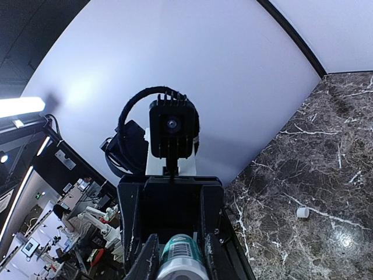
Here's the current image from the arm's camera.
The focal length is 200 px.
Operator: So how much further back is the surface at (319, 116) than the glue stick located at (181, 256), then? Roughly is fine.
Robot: The surface at (319, 116) is farther by 50 cm.
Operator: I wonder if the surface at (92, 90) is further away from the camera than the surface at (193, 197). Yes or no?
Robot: yes
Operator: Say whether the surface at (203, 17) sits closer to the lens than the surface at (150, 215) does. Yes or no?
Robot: no
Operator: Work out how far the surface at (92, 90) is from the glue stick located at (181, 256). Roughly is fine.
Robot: roughly 75 cm
